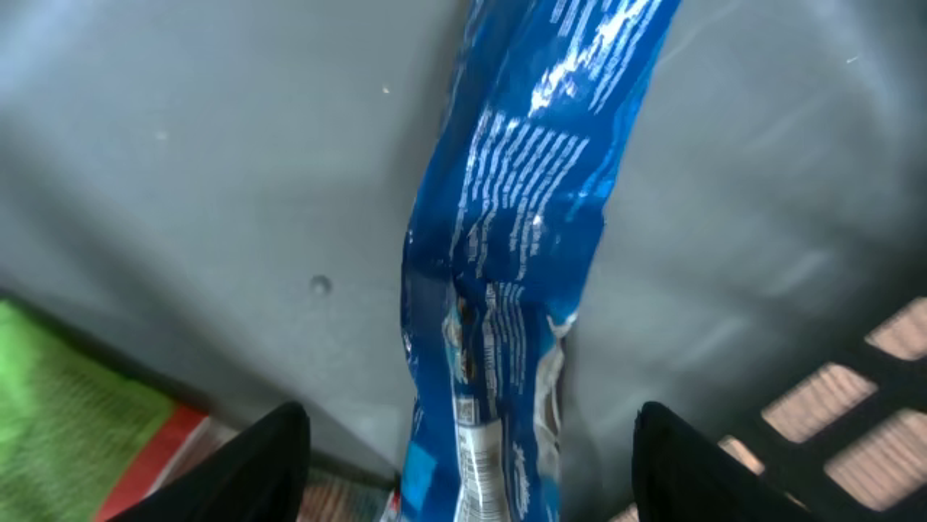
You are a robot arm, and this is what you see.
> Quick one: lateral offset from the jaws to the blue packet in centimetres? Roughly is fine. Number only. Count right as positive.
2
> What is the forward (approach-axis) distance from the jaw tips to the blue packet in centimetres? Roughly is fine. Number only.
4
> What vertical offset, in the gripper frame, lies between the blue packet and the gripper's approach axis in centimetres? Roughly is fine. Number only. Count down as positive.
-7
